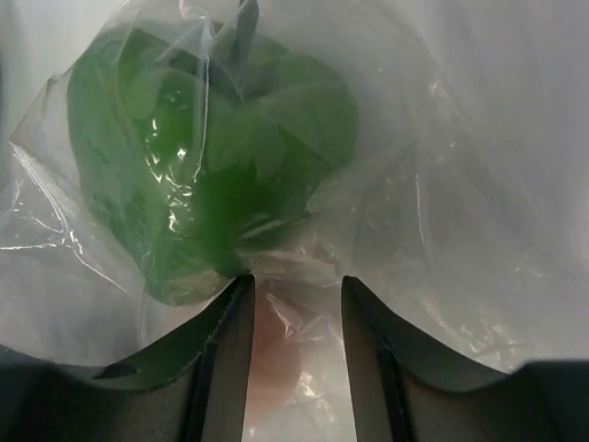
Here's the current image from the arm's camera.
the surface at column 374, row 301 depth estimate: 11.7 centimetres
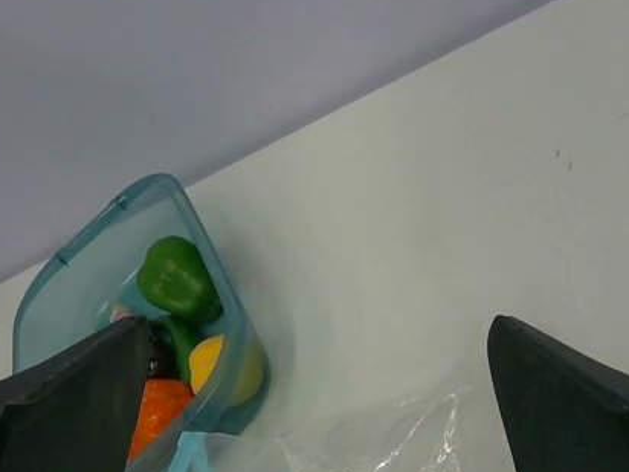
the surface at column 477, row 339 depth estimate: 42.5 centimetres
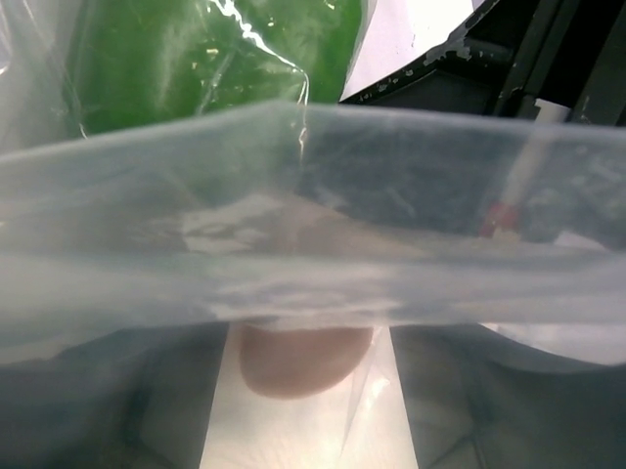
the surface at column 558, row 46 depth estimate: 9.7 centimetres
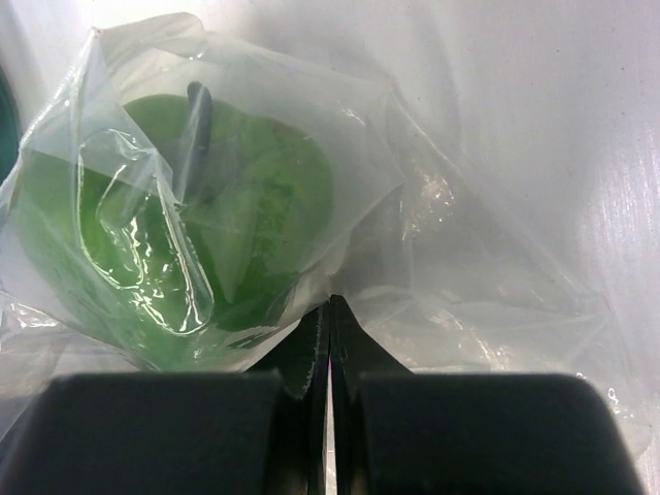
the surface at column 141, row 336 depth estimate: 10.8 centimetres
